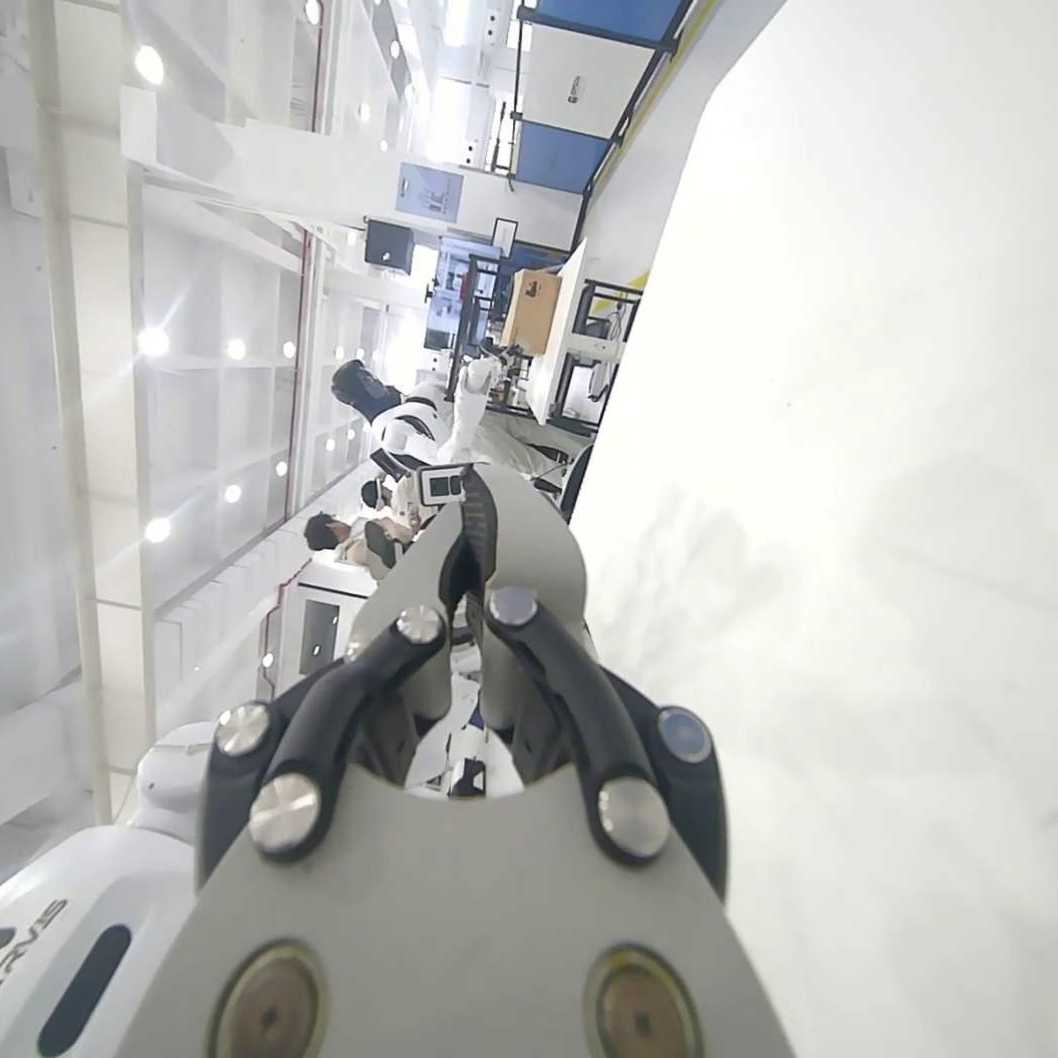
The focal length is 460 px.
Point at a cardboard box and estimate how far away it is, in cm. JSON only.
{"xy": [532, 307], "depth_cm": 161.9}
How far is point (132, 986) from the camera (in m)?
0.31
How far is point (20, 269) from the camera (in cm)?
241.3
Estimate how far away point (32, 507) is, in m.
2.74
